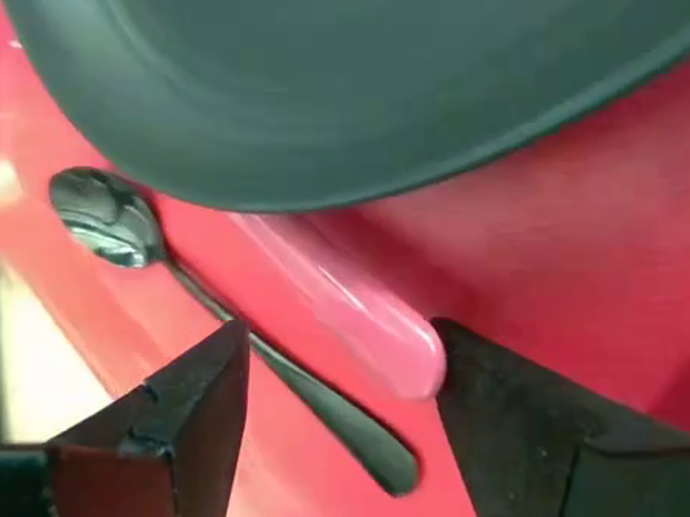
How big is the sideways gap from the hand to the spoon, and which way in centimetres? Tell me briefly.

About 7.9 cm left, I think.

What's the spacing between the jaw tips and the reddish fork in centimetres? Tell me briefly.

The reddish fork is 0.7 cm away.

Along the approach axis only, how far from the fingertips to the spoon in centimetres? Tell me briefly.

8.2 cm forward.

